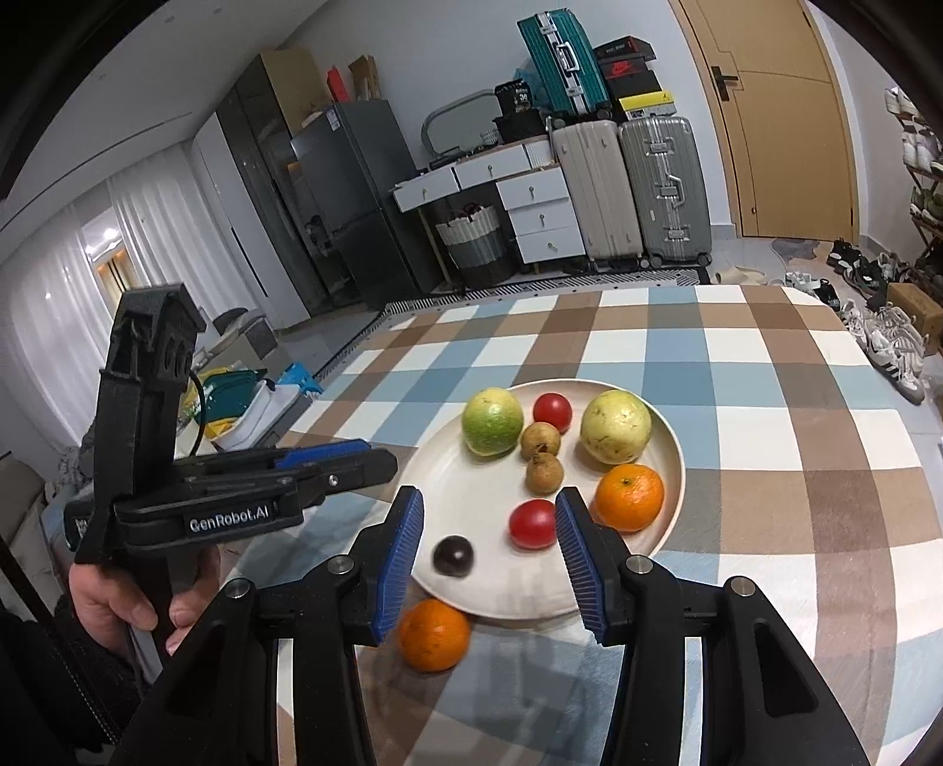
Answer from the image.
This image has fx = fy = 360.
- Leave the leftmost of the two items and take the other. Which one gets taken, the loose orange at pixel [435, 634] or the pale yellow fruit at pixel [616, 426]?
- the pale yellow fruit
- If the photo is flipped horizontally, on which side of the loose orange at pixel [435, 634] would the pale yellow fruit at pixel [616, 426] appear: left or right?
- left
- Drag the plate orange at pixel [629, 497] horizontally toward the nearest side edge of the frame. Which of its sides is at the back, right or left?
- left
